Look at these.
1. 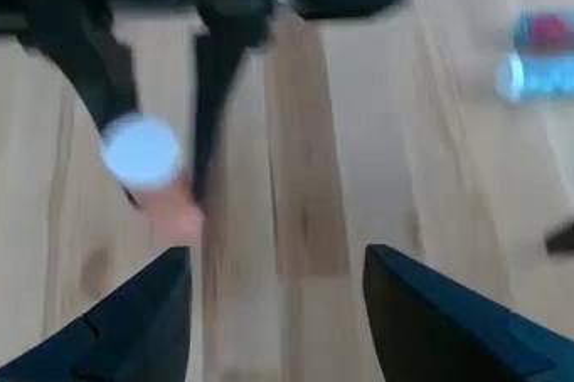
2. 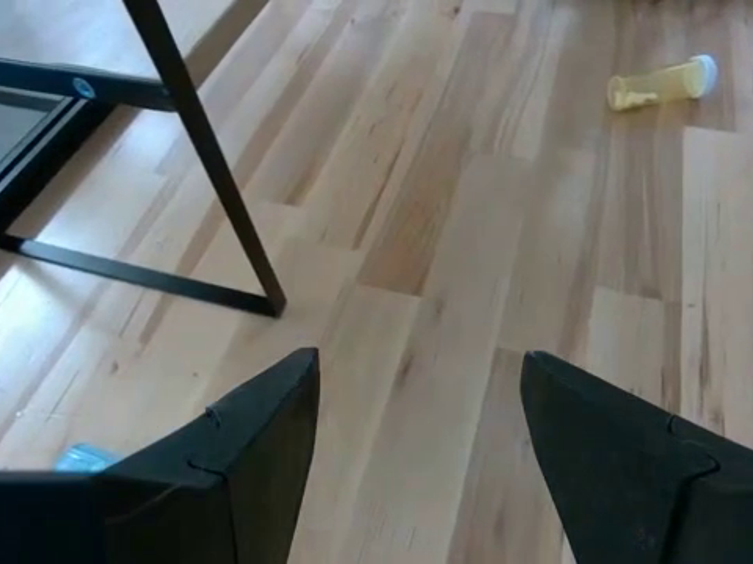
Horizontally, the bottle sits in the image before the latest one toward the right.
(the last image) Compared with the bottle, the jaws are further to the left in the image.
